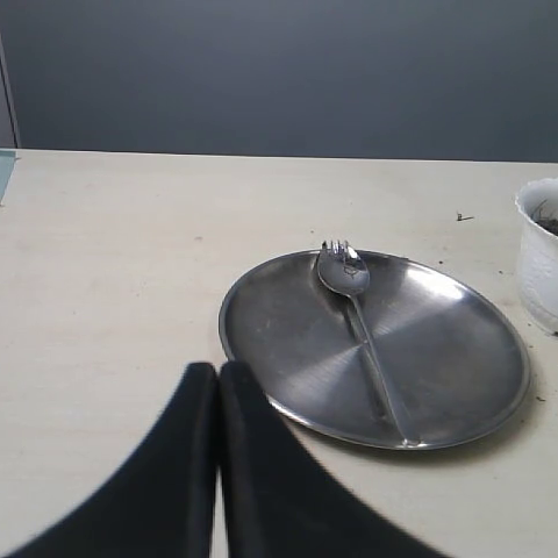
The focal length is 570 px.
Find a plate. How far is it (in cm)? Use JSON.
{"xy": [306, 350], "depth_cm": 39.9}
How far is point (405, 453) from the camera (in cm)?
32.9
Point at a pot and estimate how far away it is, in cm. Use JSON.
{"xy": [552, 262], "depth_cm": 38.3}
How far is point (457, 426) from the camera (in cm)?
33.8
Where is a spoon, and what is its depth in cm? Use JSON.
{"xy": [358, 315], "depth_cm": 42.6}
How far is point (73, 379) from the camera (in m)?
0.373
